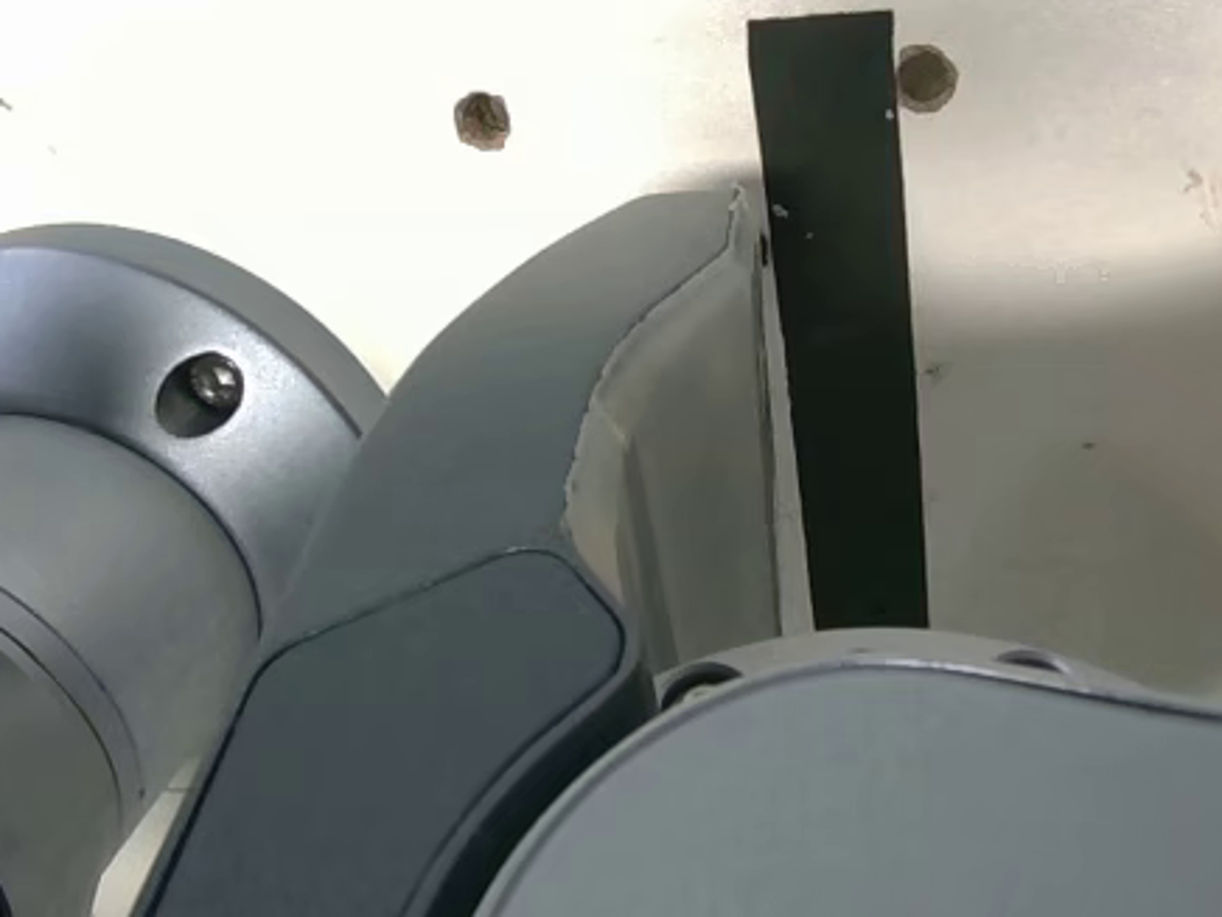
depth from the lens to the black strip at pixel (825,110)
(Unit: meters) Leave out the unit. 0.154
